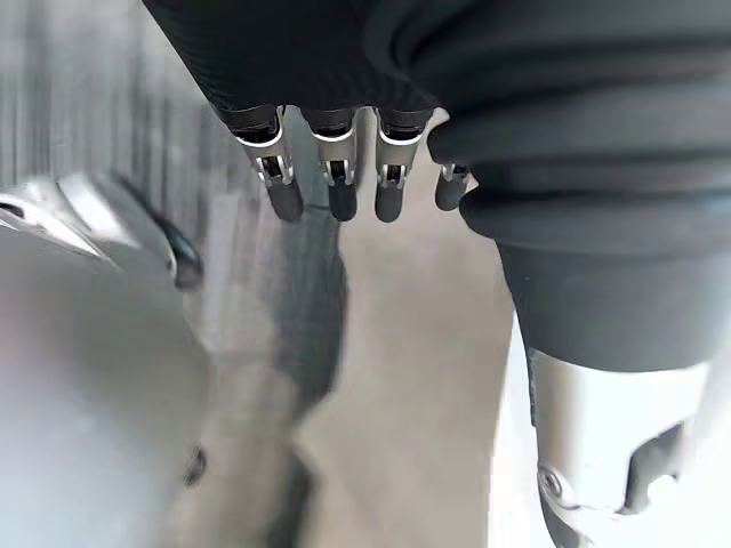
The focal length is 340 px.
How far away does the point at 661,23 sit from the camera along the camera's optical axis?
3.7 centimetres

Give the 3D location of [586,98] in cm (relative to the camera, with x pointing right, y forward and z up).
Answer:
(2.6, 4.2, 2.3)

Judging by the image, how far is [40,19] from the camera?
429 millimetres

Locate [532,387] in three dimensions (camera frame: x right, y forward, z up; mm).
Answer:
(32, 69, -21)

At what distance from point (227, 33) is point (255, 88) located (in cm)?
1.7

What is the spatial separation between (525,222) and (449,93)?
0.023m

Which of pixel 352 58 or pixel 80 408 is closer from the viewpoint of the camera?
pixel 352 58

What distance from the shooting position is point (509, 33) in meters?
0.042

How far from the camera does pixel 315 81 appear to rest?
7.2cm

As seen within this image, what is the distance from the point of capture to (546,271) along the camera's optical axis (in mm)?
56

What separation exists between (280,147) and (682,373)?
0.429 ft

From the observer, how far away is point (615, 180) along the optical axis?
0.046 meters

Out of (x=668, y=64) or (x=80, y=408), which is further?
(x=80, y=408)

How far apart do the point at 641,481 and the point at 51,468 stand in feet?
0.693

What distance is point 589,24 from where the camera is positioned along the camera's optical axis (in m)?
0.038

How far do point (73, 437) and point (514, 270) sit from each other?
205 mm

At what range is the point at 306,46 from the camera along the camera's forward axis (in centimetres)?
6.2

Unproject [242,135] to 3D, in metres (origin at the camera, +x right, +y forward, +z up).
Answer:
(-0.046, 0.120, 0.052)

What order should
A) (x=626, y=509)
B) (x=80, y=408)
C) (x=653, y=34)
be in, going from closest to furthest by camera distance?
(x=653, y=34)
(x=626, y=509)
(x=80, y=408)

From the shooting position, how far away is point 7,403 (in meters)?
0.149

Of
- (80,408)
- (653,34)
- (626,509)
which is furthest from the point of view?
(80,408)

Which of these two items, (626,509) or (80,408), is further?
(80,408)

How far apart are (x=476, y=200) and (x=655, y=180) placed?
2.4 cm
